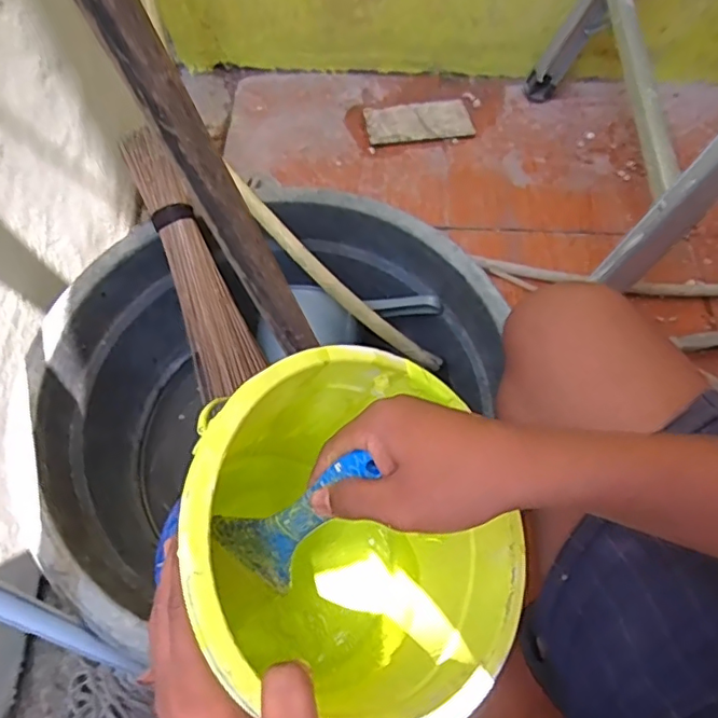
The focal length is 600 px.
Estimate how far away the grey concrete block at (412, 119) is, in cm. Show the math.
Edges: (365, 128), (470, 117)
Real size ≈ 19.7 cm
Size in the image = sqrt((470 - 365)^2 + (128 - 117)^2) = 106 px
Depth = focal length * real size / size in the image = 600 * 19.7 / 106 = 111.5 cm
